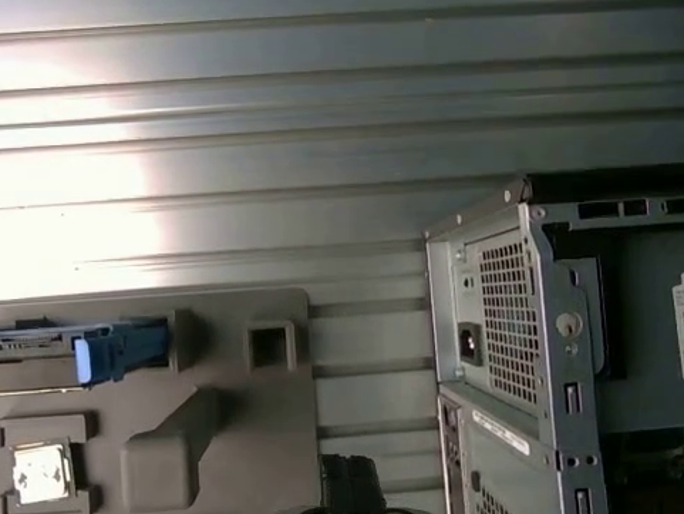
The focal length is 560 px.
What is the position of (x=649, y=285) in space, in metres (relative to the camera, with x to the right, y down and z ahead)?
(0.121, 0.011, 0.228)

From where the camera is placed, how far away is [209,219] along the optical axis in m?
0.374

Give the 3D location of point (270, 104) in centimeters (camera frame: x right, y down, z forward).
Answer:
(-4.9, -10.4, 38.3)

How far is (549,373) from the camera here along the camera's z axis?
207 mm

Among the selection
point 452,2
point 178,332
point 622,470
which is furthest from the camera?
point 452,2

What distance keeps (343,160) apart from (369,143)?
0.021 meters

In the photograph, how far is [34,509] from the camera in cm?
33.6

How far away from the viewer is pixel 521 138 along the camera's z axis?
15.56 inches

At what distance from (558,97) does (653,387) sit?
0.240 metres

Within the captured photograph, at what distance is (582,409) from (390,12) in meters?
0.298

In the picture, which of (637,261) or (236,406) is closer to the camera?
(637,261)

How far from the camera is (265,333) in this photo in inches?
13.65

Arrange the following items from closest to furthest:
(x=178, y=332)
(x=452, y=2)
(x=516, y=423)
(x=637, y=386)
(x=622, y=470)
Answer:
(x=637, y=386) → (x=516, y=423) → (x=178, y=332) → (x=622, y=470) → (x=452, y=2)

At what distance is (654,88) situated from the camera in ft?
1.332

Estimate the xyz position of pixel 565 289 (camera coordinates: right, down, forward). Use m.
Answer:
(0.082, 0.012, 0.210)

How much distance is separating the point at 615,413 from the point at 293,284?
21.1 cm

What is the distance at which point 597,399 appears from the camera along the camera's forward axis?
0.222 m

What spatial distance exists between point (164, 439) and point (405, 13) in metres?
0.320

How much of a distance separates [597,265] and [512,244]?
0.058 meters

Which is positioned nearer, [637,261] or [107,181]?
[637,261]

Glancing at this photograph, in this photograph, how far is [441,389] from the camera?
1.185 feet

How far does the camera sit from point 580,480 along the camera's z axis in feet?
0.673

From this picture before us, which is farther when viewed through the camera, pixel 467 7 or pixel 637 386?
pixel 467 7
